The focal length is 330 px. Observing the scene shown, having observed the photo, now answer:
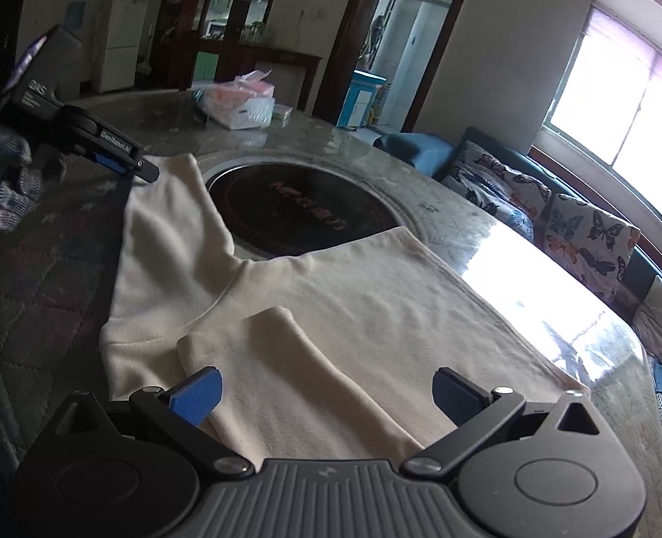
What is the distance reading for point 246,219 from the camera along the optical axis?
316 millimetres

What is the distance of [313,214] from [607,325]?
51.0cm

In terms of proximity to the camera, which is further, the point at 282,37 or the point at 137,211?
the point at 282,37

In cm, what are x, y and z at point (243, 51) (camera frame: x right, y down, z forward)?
(-56.3, -144.4, 175.1)

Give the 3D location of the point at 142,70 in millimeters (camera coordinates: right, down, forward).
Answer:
(-2337, -2556, 3046)

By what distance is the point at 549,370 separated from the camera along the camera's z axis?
0.265m

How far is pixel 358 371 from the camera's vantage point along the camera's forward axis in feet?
0.671

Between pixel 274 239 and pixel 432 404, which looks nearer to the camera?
pixel 432 404

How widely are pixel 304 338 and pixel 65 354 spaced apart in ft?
0.508

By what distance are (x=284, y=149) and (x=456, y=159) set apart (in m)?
1.561

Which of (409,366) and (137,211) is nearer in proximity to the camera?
(409,366)

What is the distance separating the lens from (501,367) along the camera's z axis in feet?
0.813

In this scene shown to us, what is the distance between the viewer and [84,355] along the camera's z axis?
0.498 feet

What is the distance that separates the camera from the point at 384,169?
1.833ft

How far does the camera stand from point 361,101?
3.115 m

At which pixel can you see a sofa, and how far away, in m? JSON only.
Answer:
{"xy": [540, 169], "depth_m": 1.638}

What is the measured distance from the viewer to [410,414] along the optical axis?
0.617 feet

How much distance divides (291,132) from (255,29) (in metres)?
2.298
